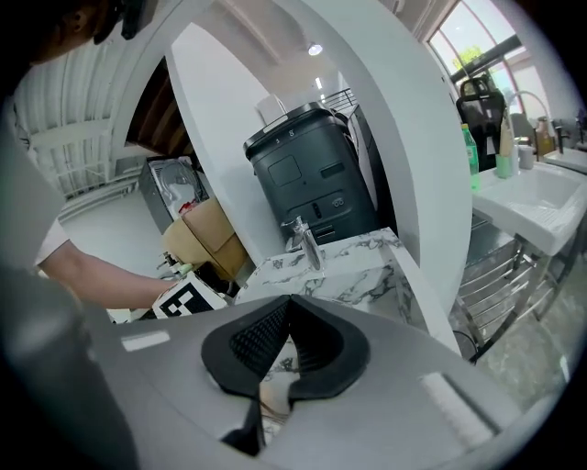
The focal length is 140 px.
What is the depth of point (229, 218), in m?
0.807
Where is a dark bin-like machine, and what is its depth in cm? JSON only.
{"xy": [306, 174], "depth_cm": 65.0}
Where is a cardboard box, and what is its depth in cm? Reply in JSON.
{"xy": [207, 239], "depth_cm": 67.6}
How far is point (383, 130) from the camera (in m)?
0.325
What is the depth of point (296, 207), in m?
0.733
